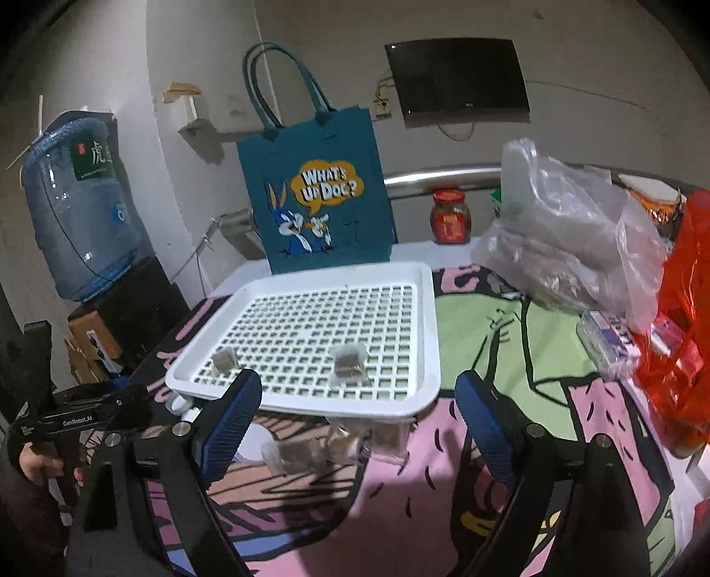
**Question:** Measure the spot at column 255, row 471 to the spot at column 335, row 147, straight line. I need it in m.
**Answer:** 0.485 m

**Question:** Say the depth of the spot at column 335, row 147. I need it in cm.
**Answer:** 43.0 cm

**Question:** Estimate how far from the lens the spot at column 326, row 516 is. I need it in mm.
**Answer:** 152 mm

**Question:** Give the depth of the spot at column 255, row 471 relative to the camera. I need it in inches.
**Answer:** 7.6 in

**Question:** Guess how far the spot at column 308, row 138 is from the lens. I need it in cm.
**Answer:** 43.3 cm

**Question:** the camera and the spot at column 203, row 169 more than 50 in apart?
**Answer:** no

